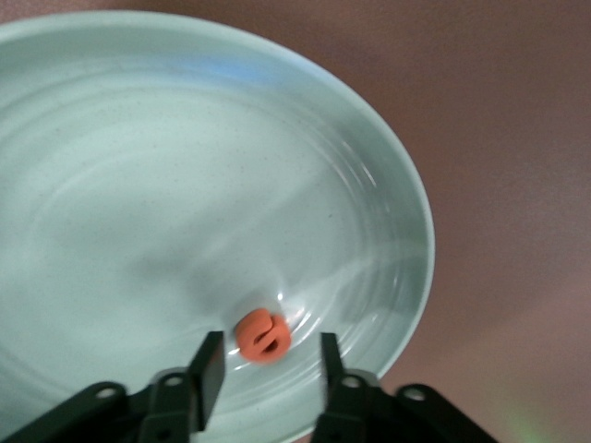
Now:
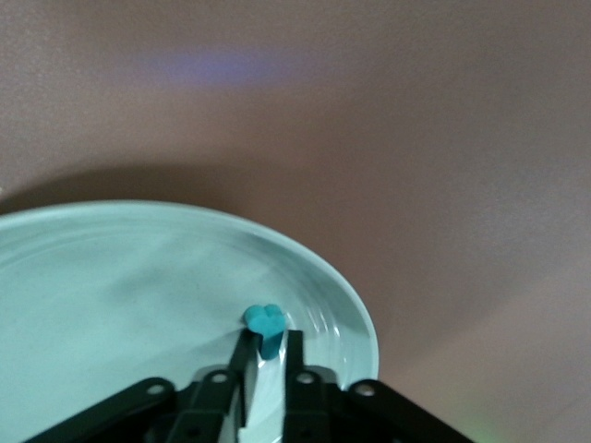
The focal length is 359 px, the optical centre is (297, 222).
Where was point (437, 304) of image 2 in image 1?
[493, 218]
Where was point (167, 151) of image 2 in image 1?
out of view
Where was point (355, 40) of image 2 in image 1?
out of view
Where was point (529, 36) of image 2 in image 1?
out of view
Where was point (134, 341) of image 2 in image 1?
[173, 224]
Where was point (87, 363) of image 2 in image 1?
[124, 244]
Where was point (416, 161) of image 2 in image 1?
[485, 32]
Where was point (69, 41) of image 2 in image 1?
out of view
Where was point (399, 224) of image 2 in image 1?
[460, 113]
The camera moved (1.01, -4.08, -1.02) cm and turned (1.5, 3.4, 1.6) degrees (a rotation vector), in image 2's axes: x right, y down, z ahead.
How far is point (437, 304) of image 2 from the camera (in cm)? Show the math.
Match in image 1: (493, 218)
Lens distortion: small
Without the rotation = (493, 218) rotated by (-1.5, -3.4, -1.6) degrees = (466, 222)
Disparity in y = 222 - 304 = -82 px
Pixels from centre = 222 - 222 = 0 px
Depth = (focal length * move down - pixels from centre * move ahead) / disparity = (359 * (-4.08) - 0 * (-1.02)) / (-82) = (-1464.72 - 0) / (-82) = -1464.72 / (-82) = 17.9 cm
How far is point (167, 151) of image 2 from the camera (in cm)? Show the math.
Match in image 1: out of view, so can't triangulate
Depth by eye ~ 11.4 cm
